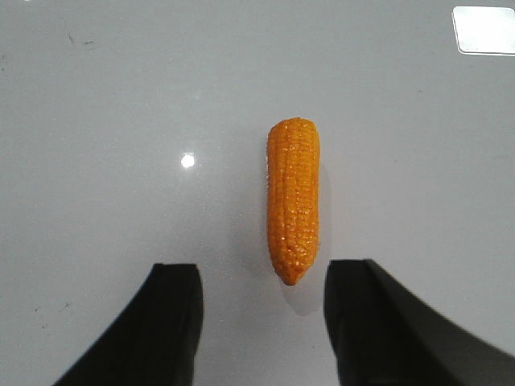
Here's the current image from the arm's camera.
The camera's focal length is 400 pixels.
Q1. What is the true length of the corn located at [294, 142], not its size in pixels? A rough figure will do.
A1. 13cm

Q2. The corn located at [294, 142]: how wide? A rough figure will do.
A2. 4cm

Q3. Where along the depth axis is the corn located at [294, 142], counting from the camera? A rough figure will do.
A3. 31cm

